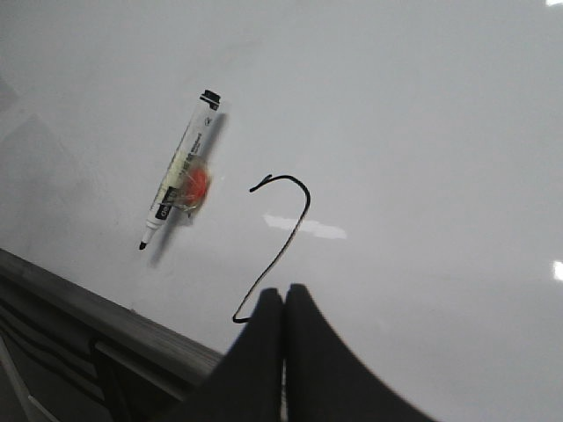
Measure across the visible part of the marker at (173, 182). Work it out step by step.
Physical size ≈ 14.2 cm
Edge pixels: (144, 248), (214, 93)
Size in the image = sqrt((214 - 144)^2 + (248 - 93)^2) = 170 px
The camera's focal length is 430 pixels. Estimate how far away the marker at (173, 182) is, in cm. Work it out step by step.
Distance = focal length * physical size / size in the image = 430 * 14.2 / 170 = 35.9 cm
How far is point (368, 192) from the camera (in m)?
0.272
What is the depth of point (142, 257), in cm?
38.4
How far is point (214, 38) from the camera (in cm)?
38.6
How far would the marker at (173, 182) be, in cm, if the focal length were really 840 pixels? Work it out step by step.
Distance = focal length * physical size / size in the image = 840 * 14.2 / 170 = 70.2 cm
